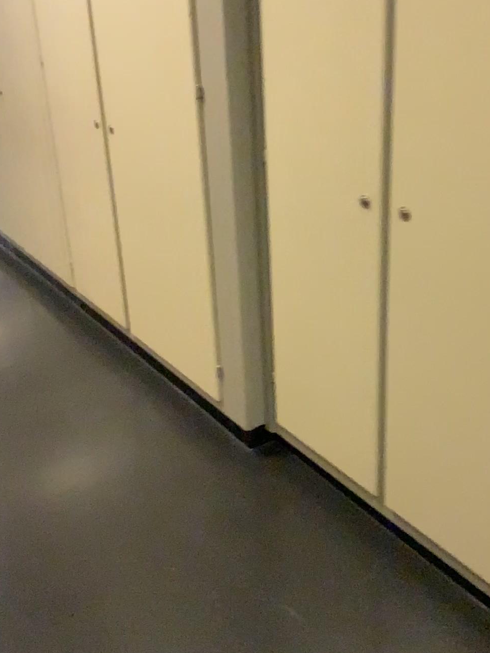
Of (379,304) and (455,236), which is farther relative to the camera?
(379,304)

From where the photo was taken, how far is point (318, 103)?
1.93m

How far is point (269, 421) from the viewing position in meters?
2.54

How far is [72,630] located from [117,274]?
5.02ft

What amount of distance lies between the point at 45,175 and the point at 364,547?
2.29m

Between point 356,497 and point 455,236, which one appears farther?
point 356,497

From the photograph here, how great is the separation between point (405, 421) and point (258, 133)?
86 cm

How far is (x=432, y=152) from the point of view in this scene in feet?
5.40

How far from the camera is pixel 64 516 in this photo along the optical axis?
93.2 inches

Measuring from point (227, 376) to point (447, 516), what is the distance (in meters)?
0.89

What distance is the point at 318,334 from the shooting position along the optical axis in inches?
86.7

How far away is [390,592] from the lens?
2006 mm

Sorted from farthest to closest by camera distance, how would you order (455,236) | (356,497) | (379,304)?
(356,497) → (379,304) → (455,236)

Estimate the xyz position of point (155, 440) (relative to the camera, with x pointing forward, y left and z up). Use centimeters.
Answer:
(272, 30, -38)

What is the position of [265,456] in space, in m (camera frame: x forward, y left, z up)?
(2.59, -0.07, -0.41)

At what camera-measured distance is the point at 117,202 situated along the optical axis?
9.82ft

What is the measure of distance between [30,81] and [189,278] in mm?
1512

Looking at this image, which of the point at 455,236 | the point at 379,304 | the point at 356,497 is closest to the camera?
the point at 455,236

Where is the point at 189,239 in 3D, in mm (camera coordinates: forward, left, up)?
(2532, 174, 272)

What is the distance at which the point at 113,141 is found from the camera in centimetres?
289

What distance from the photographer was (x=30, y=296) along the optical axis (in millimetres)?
4013

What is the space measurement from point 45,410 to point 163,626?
119 cm
